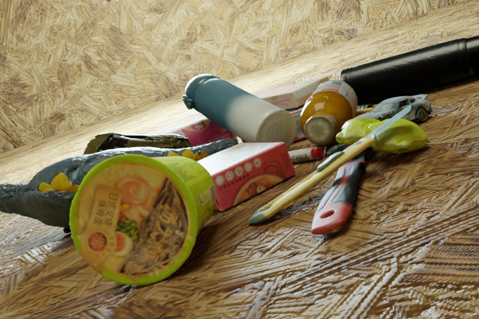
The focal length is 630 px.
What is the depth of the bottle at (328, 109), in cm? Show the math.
Edge pixels: (348, 83), (307, 139)
Actual size across the line of sight ≈ 9.2 cm
Size in pixels = √((348 - 307)² + (139 - 83)²) = 69 px
Distance from the camera = focal length · actual size / size in pixels = 630 · 9.2 / 69 = 84.0 cm
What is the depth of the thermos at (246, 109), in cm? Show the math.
Edge pixels: (185, 86), (293, 140)
Actual size across the line of sight ≈ 17.3 cm
Size in pixels = √((293 - 185)² + (140 - 86)²) = 121 px
Distance from the camera = focal length · actual size / size in pixels = 630 · 17.3 / 121 = 90.1 cm
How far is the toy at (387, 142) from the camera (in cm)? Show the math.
Edge pixels: (336, 134), (428, 138)
Actual size across the line of sight ≈ 9.9 cm
Size in pixels = √((428 - 336)² + (138 - 134)²) = 92 px
Distance from the camera = focal length · actual size / size in pixels = 630 · 9.9 / 92 = 67.8 cm
